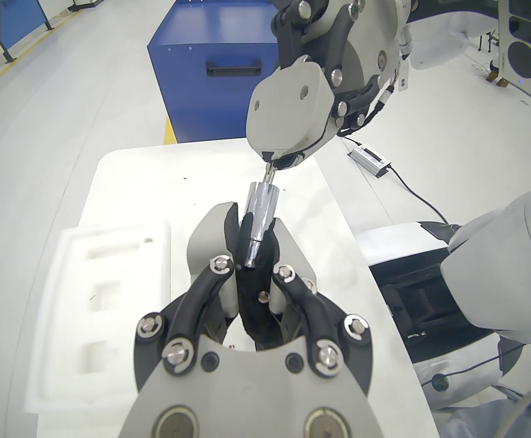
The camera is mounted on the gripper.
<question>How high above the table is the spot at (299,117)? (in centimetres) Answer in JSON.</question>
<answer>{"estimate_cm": 33}</answer>
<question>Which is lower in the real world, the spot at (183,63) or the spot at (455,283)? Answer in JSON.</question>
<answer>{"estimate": "spot at (455,283)"}</answer>
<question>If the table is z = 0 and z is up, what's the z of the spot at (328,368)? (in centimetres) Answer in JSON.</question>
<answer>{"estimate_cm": 31}</answer>
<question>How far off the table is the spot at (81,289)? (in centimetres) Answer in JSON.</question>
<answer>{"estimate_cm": 3}</answer>
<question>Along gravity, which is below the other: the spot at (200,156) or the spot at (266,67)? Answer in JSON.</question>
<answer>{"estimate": "spot at (200,156)"}</answer>
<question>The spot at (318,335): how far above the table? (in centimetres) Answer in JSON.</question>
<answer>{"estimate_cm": 30}</answer>
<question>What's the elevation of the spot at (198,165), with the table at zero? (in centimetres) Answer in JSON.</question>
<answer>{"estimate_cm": 0}</answer>
